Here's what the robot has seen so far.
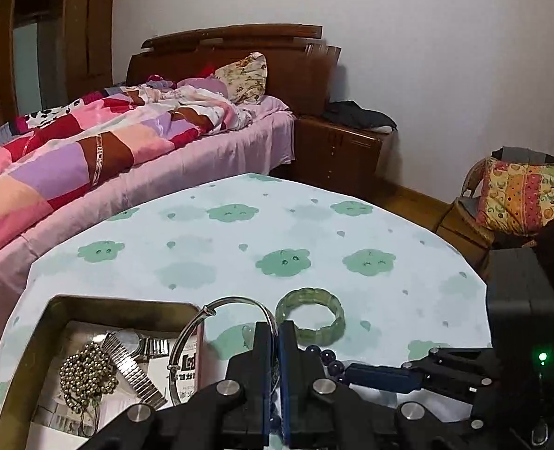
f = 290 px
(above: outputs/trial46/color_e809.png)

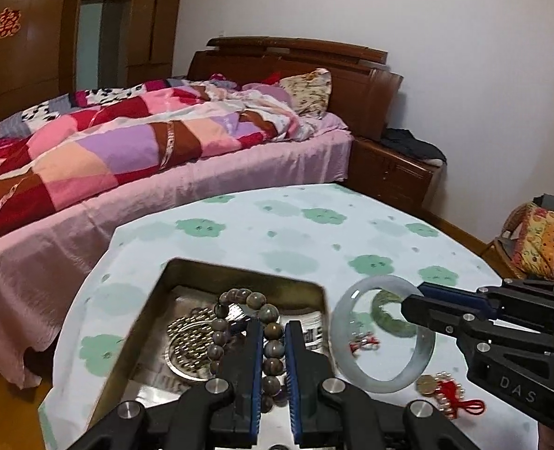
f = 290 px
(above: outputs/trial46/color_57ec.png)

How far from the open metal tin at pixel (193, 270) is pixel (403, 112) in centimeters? 191.6
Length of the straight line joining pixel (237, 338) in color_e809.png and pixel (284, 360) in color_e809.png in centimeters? 16.9
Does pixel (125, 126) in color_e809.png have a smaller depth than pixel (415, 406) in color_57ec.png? no
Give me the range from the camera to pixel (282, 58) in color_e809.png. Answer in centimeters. 161.3
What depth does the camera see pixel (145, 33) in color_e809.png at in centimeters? 225.8
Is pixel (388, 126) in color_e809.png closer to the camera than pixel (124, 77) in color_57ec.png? yes
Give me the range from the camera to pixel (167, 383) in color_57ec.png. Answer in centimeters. 18.3
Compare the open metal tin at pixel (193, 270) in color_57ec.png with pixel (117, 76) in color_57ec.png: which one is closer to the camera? open metal tin at pixel (193, 270) in color_57ec.png
